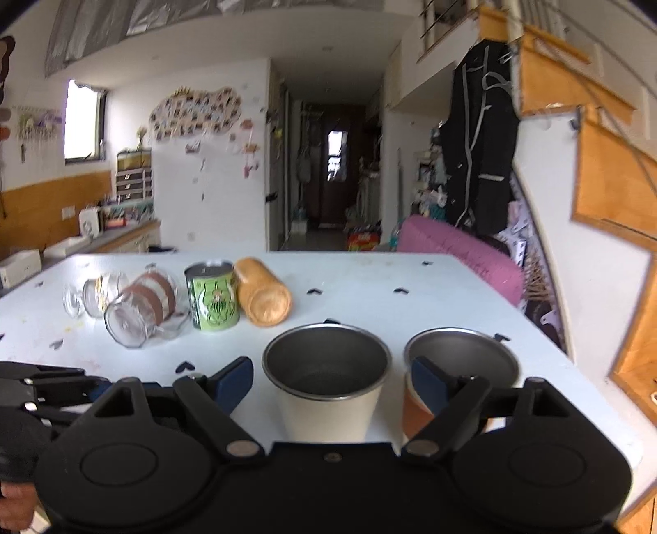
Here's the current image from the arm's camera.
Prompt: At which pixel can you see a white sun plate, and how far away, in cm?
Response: No white sun plate in view.

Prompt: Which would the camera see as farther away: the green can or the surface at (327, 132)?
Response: surface at (327, 132)

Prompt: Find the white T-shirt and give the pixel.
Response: Not in this picture.

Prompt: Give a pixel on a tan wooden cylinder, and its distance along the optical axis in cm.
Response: (263, 298), 41.0 centimetres

